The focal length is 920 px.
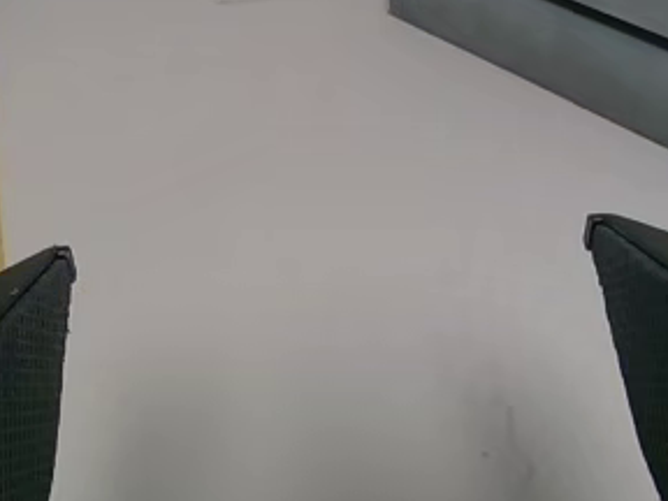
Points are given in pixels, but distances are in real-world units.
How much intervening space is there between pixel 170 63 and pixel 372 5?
0.089 meters

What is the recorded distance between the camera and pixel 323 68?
0.340 meters

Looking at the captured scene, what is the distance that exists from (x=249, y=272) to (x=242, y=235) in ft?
0.054

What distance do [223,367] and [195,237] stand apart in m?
0.051

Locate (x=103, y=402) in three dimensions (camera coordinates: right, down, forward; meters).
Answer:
(-0.057, 0.038, 0.224)

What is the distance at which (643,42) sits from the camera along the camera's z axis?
30.0 cm

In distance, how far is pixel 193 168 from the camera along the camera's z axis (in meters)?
0.295

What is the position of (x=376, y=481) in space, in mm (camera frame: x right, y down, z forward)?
(9, 52, 208)

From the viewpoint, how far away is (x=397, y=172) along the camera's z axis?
11.51 inches

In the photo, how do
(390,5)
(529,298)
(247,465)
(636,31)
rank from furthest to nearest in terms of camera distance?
(390,5)
(636,31)
(529,298)
(247,465)

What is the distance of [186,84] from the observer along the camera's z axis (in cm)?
33.2

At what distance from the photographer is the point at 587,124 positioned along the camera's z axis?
0.312m

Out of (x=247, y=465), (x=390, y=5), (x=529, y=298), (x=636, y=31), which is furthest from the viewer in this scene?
(x=390, y=5)

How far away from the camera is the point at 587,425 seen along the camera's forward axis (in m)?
0.220

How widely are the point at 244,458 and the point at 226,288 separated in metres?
0.057

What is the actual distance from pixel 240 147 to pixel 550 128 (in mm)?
104

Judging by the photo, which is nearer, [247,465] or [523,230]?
[247,465]

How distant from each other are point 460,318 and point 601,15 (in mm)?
131

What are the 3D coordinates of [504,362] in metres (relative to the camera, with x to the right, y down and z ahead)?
(0.042, 0.028, 0.234)

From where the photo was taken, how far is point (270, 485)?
8.13 inches

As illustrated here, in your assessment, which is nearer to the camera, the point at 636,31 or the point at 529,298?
the point at 529,298

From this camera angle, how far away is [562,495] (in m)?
0.206

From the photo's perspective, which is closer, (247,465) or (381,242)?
(247,465)
